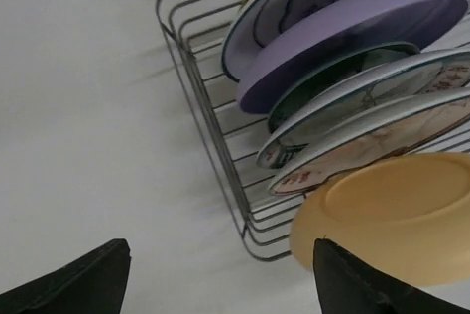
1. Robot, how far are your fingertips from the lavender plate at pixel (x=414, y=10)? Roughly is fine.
22cm
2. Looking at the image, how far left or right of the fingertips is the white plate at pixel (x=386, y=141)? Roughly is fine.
14cm to the right
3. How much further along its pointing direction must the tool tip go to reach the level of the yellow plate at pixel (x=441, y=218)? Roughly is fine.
8cm
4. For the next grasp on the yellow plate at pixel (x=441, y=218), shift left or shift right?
right
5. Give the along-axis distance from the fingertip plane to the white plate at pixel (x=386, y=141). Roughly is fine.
17cm
